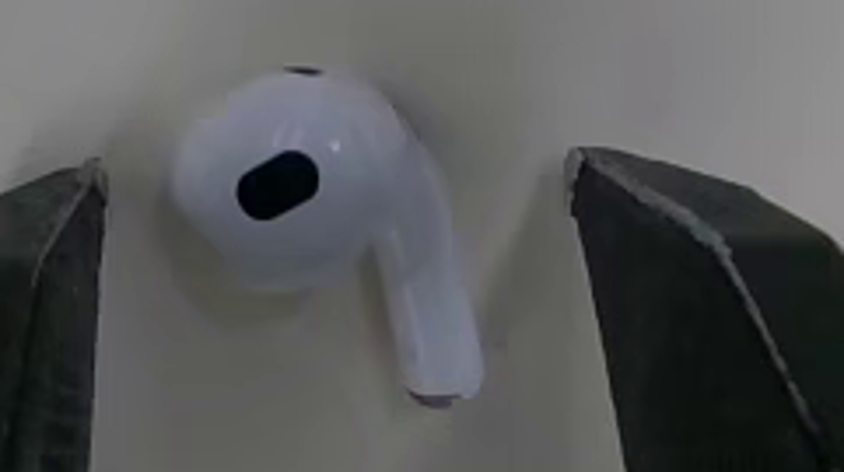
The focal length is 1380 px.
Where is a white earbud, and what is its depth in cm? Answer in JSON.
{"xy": [302, 176], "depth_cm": 10.1}
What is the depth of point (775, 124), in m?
0.104
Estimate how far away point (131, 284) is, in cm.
10.4
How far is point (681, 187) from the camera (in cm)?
8.7
